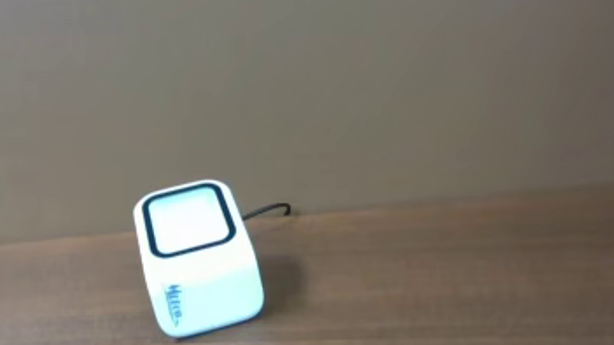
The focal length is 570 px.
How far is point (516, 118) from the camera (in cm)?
56.2
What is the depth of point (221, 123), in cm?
61.5
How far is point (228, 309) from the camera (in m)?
0.461
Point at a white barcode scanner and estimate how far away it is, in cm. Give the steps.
Pixel: (195, 240)
Edges: (143, 270), (250, 244)
Size in the image = √((250 - 143)² + (270 - 244)²) = 110 px
Real size ≈ 8.8 cm
Distance = focal length · real size / size in the image = 570 · 8.8 / 110 = 45.6 cm
